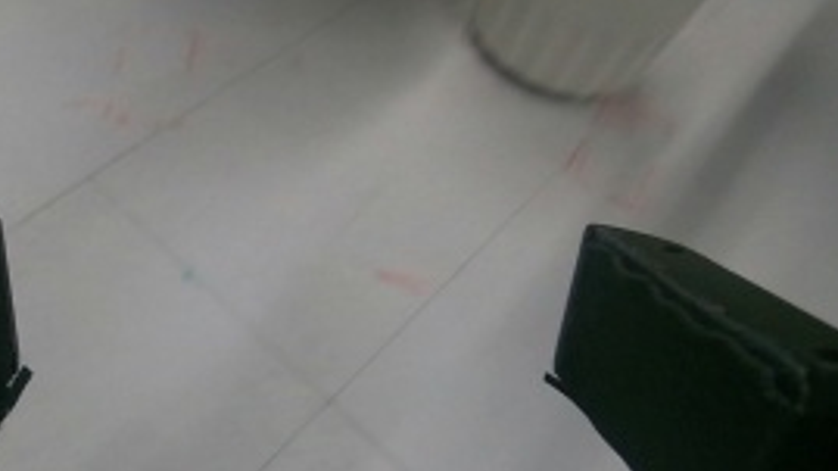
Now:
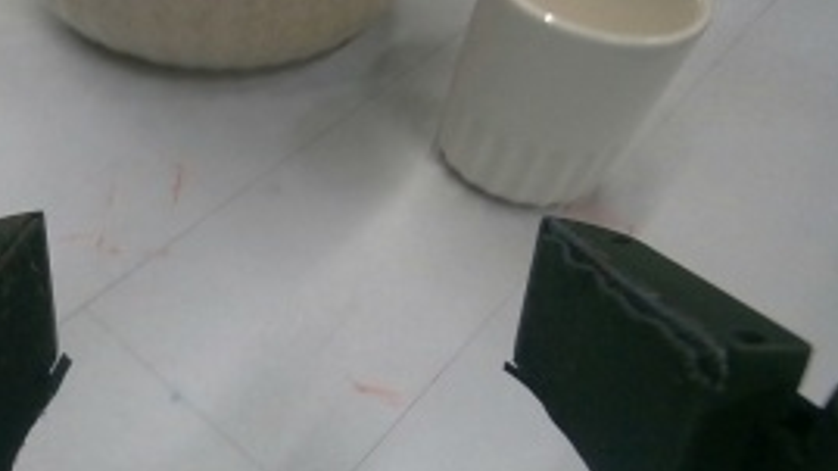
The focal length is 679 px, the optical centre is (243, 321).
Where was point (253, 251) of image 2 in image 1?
[272, 128]
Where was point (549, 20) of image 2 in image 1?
out of view
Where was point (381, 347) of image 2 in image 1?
[405, 235]
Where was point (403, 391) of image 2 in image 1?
[427, 280]
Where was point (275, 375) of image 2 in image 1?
[293, 258]
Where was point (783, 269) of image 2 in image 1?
[827, 176]
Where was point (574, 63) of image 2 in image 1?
out of view
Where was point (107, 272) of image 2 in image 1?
[115, 143]
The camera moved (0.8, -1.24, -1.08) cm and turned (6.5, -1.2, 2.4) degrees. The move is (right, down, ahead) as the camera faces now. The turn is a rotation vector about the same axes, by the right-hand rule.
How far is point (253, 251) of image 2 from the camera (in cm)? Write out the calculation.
Match in image 1: (272, 128)
Lens distortion: small
Without the rotation = (272, 128) rotated by (-6.5, 1.2, -2.4) degrees = (279, 208)
Disparity in y = 208 - 251 = -43 px
Pixels from centre = 208 - 321 = -113 px
Depth = (focal length × move down - pixels from centre × move ahead) / disparity = (679 × (-1.24) - (-113) × (-1.08)) / (-43) = (-841.96 - 122.04) / (-43) = -964 / (-43) = 22.4 cm
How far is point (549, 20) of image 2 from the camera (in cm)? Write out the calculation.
Match in image 1: out of view, so can't triangulate
Depth by eye ≈ 18.5 cm
